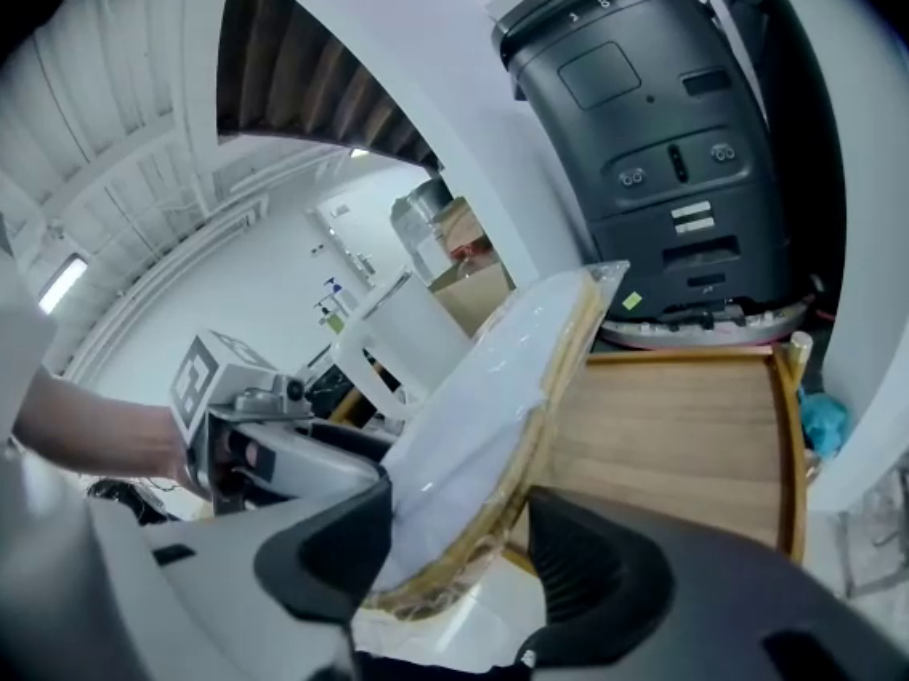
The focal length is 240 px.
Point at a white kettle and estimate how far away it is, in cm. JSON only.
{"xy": [398, 322], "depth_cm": 31.7}
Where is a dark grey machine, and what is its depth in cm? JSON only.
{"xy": [654, 201], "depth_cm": 41.6}
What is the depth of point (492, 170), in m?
0.524
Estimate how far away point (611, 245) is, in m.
0.571
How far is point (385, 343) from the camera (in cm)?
32.3
